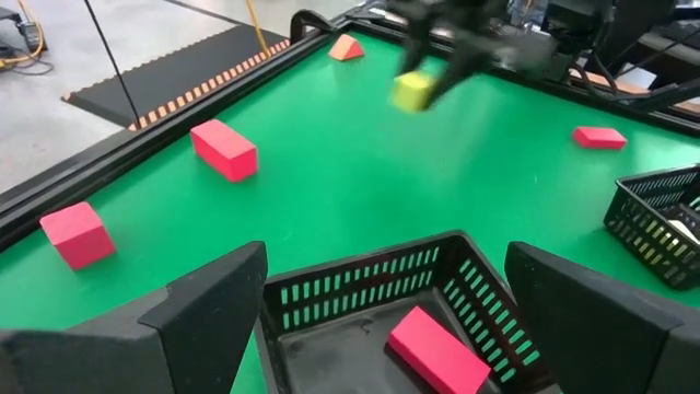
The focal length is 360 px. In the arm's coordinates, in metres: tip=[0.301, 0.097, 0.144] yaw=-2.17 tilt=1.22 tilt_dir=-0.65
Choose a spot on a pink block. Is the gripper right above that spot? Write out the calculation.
Pink block: pixel (73, 229)
Going straight down, the gripper lands: below the picture
Gap right in the picture ≈ -0.188 m
Gap up in the picture ≈ 0.100 m
Picture right, in the arm's axes = (cos(yaw), sin(yaw)) = (cos(-2.17), sin(-2.17)) = (-0.564, -0.826)
Picture up, in the arm's axes = (-sin(yaw), cos(yaw)) = (0.826, -0.564)
Move = gap right · picture right + gap up · picture up = -0.188 · (-0.564, -0.826) + 0.100 · (0.826, -0.564) = (0.189, 0.099) m
Goal = tip + move = (0.301, 0.097) + (0.189, 0.099) = (0.490, 0.196) m
Distance to move = √(0.189² + 0.099²) = 0.213 m
Lined up (within 0.02 m)? 0.213 ≥ 0.02, so no
